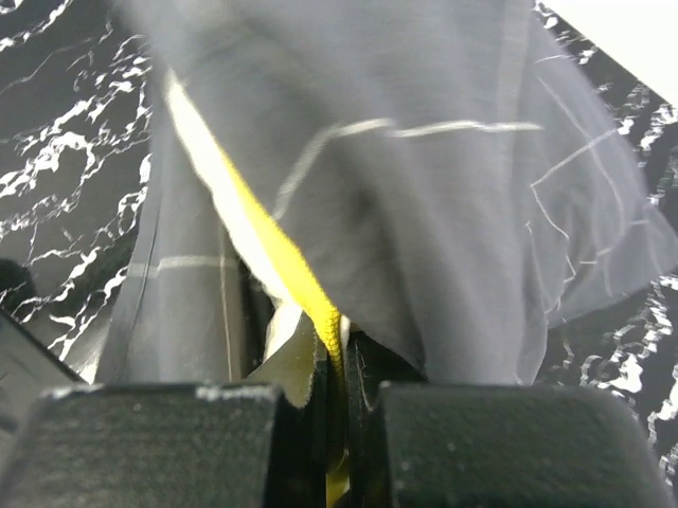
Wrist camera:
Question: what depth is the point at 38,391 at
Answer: 34.9 cm

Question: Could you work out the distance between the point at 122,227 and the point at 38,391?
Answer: 15.8 cm

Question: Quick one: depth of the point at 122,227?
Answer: 39.8 cm

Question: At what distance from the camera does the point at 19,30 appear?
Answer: 43.0 cm

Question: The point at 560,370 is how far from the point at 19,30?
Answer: 67.1 cm

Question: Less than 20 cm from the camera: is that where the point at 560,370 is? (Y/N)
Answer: N

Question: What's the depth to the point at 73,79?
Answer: 42.6 cm

